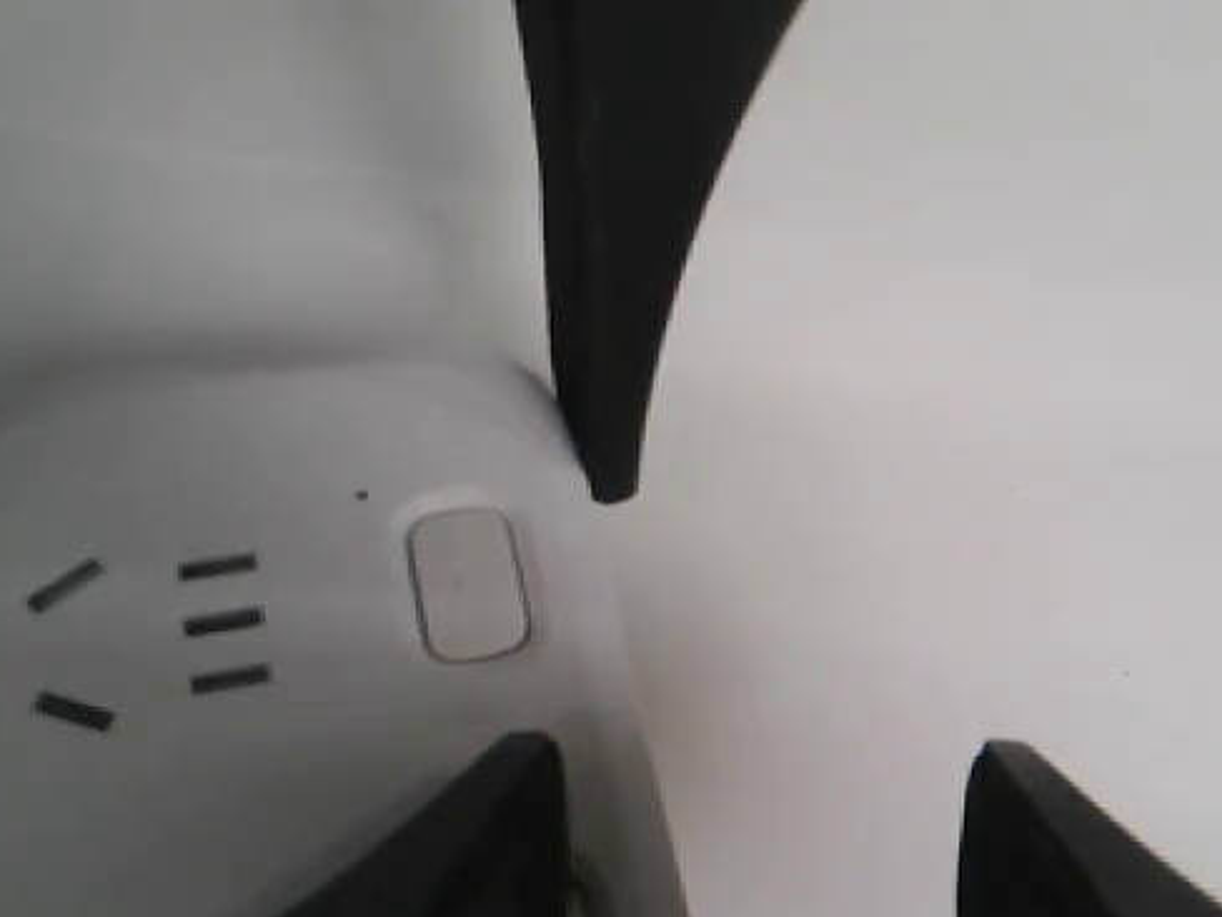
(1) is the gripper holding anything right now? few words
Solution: No, nothing held
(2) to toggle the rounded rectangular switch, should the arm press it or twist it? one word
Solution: Press
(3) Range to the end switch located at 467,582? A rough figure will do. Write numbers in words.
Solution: thirteen centimetres
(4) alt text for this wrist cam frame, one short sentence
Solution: Close-up of a white power strip on a pale surface, with black gripper parts at the top and bottom of the frame.
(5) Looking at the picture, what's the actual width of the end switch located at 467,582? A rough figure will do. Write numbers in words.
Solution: one centimetre
